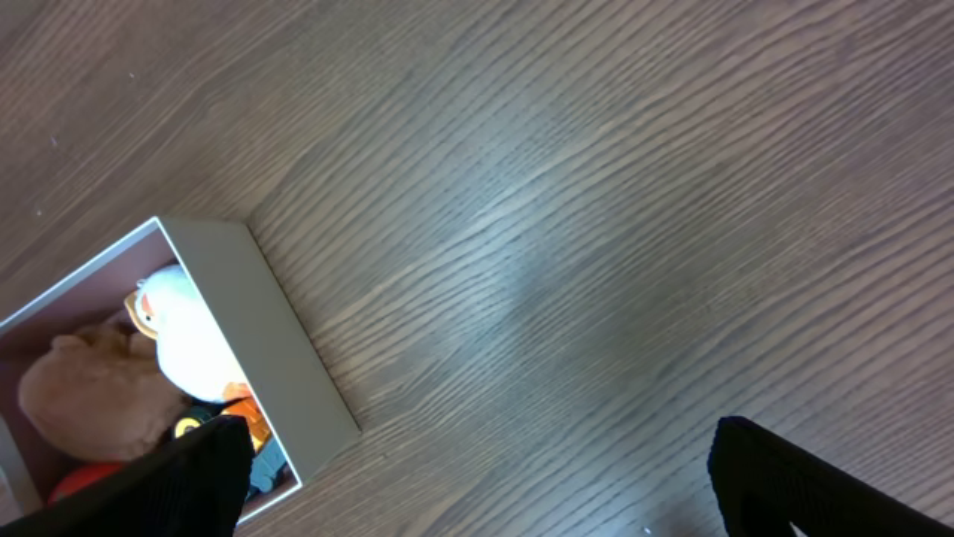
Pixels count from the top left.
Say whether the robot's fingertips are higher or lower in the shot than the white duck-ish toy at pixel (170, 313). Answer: The robot's fingertips are lower in the shot.
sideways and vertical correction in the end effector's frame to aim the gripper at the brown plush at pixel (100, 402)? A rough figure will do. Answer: It's 25 cm left and 15 cm down in the gripper's frame.
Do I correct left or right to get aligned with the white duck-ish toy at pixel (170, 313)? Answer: Left, as far as I can tell.
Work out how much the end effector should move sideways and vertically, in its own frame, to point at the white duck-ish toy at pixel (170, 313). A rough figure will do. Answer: Move 21 cm left and 9 cm down.
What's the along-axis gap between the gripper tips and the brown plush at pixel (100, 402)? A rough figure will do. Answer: 18 cm.
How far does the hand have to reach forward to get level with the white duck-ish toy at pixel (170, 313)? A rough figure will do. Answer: Around 21 cm to go.
